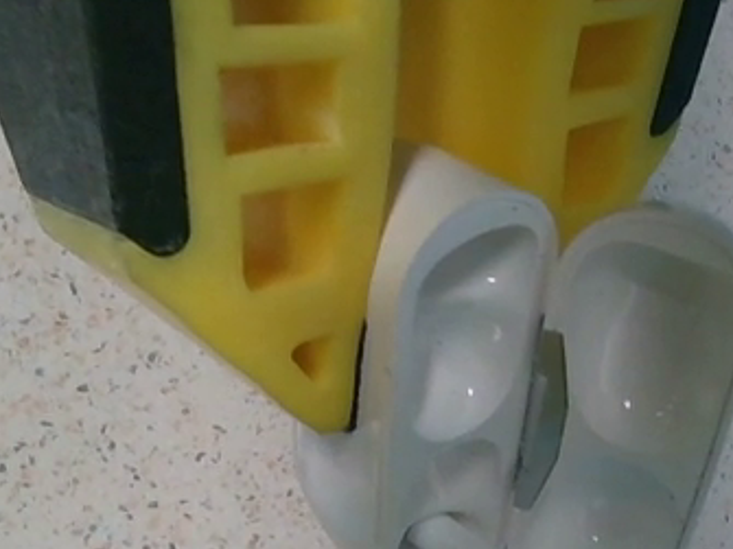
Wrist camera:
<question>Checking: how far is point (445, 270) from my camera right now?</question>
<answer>0.085 meters</answer>
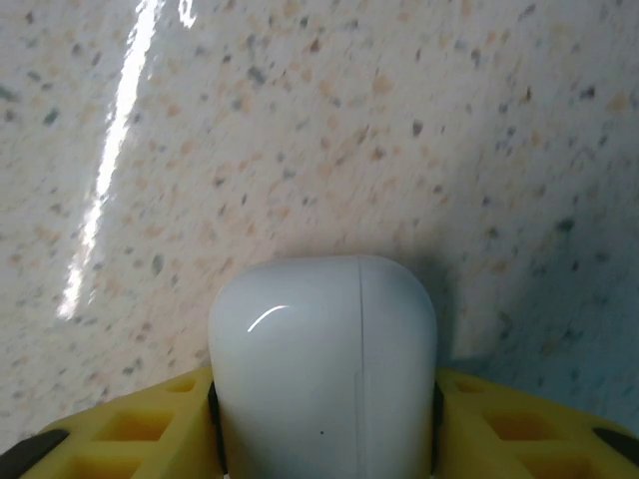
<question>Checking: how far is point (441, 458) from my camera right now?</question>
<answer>0.078 meters</answer>
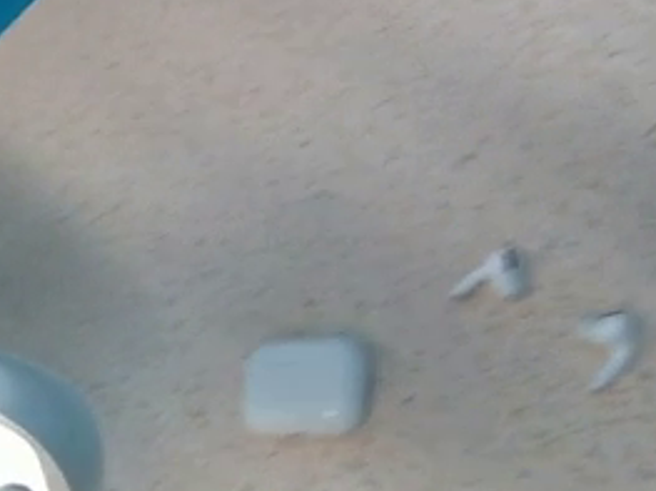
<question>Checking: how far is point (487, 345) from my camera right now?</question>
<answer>0.432 meters</answer>
